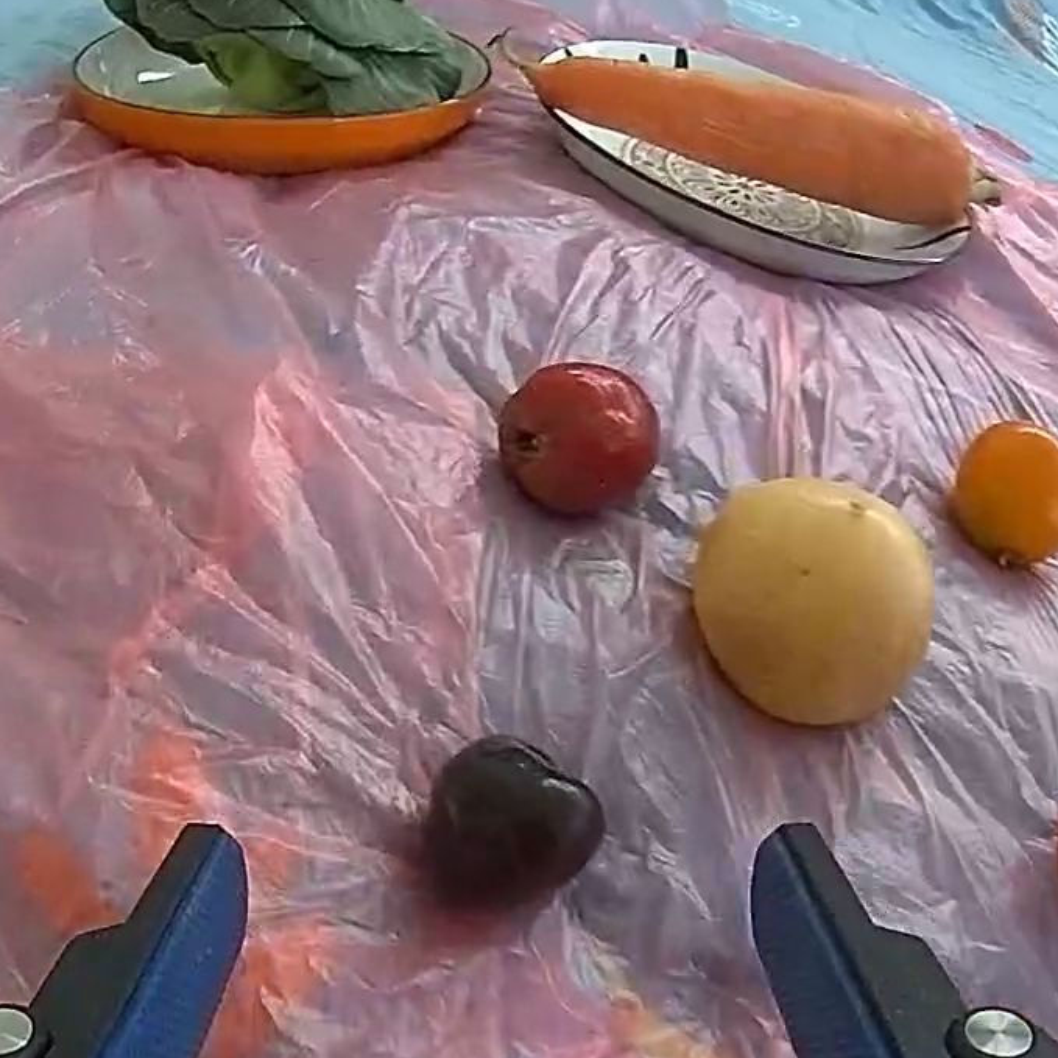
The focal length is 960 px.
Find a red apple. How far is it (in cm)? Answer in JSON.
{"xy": [577, 438], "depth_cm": 20.1}
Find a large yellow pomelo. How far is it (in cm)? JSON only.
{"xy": [811, 578], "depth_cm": 17.3}
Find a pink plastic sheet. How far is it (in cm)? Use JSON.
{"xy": [126, 516], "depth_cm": 17.6}
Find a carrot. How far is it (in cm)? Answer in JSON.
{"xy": [871, 156], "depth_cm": 32.3}
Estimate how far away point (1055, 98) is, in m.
0.674
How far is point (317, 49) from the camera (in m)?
0.298
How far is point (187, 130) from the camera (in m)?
0.288
